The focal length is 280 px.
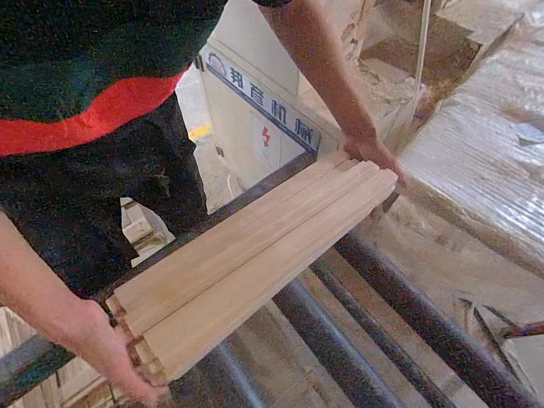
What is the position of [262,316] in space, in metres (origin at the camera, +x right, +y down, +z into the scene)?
(-0.017, 0.188, 0.467)

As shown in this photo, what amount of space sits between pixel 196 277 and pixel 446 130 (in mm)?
579

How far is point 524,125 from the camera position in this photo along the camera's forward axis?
595 millimetres

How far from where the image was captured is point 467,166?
1.797 ft

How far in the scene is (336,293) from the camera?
0.49 metres

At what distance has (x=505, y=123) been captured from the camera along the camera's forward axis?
60.6 centimetres

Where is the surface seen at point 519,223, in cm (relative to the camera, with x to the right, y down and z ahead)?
(42.2, 3.3, 47.7)

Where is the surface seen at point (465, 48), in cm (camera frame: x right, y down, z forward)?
(55.9, -45.1, 81.1)

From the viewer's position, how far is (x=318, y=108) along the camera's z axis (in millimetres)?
604

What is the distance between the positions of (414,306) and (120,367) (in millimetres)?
426

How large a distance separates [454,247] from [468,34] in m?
0.75

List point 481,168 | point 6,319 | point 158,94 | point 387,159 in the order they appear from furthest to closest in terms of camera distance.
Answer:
point 6,319 > point 481,168 > point 387,159 > point 158,94

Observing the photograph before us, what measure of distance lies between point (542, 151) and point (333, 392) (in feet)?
2.09

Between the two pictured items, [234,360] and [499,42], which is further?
[499,42]

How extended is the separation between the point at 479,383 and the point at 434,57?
0.90 m

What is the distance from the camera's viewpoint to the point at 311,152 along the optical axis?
0.71 metres

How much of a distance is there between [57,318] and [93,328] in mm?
35

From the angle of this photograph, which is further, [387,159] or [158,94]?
[387,159]

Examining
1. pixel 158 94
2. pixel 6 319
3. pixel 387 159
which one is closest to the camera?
pixel 158 94

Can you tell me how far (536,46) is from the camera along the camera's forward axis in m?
0.80

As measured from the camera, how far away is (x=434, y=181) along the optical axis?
52.8 centimetres

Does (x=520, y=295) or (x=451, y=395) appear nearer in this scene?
(x=451, y=395)

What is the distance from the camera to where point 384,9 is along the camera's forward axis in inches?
36.57
